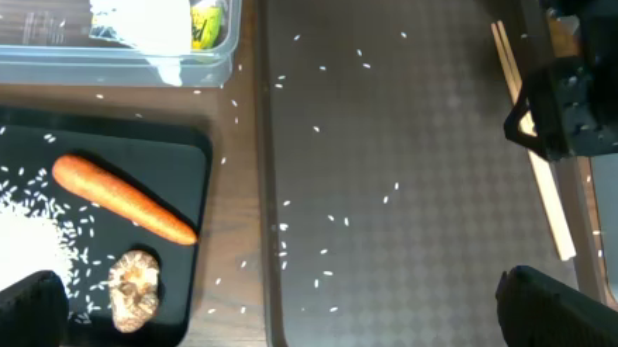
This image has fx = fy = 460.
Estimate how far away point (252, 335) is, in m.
0.391
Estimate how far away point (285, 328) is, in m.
0.392
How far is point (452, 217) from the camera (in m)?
0.422
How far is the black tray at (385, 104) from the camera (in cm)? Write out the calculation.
Real size ≈ 25.6 cm
Opposite edges: (261, 172), (527, 161)
Size in pixels = √((527 - 261)² + (172 - 161)²) = 266 px
Depth = focal length × real size / size in pixels = 460 × 25.6 / 266 = 44.3 cm
